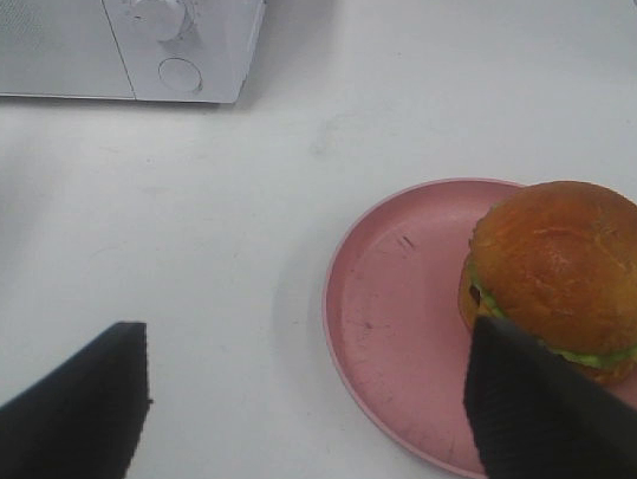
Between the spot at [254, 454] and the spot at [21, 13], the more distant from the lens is the spot at [21, 13].
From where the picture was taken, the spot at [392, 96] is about 539 millimetres away.
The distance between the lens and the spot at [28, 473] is 72 millimetres.
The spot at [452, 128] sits 511 millimetres from the camera.
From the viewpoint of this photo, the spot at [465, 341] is 386 millimetres away.
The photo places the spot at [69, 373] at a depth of 94 millimetres.
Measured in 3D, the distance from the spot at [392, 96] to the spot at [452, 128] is 65 millimetres.
